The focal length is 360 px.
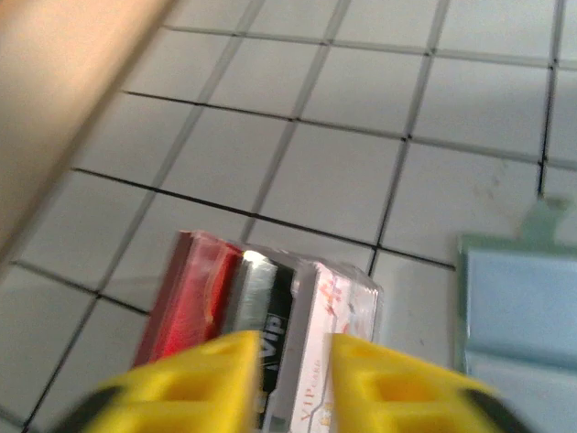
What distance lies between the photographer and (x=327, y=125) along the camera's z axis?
0.32 metres

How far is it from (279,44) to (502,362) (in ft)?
1.12

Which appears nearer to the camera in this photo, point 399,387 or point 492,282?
point 399,387

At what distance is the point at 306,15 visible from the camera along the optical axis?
39.0 centimetres

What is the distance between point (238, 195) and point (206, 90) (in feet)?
0.43

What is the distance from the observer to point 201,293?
0.664 ft

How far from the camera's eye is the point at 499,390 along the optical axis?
0.21m

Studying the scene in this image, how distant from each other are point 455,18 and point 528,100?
115mm

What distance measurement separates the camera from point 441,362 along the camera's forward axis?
8.91 inches

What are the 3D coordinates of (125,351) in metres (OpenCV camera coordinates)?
(-0.121, 0.101, 0.265)

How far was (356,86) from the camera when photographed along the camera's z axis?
335 millimetres

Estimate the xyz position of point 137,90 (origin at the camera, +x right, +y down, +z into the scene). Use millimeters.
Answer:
(-162, -136, 387)

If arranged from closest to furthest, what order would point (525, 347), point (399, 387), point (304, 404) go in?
point (399, 387) → point (304, 404) → point (525, 347)

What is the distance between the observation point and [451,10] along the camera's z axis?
0.35 metres

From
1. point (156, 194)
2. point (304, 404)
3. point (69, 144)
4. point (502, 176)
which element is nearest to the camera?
point (304, 404)

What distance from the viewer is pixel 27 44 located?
0.33 m

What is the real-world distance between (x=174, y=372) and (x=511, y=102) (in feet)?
1.09

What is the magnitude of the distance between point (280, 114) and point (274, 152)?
42mm

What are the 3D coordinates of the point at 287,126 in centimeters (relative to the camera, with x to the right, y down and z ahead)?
(-0.1, -8.1, 32.9)

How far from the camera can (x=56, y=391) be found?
26.2 centimetres

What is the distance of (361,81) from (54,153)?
317 mm

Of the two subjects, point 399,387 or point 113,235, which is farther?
point 113,235
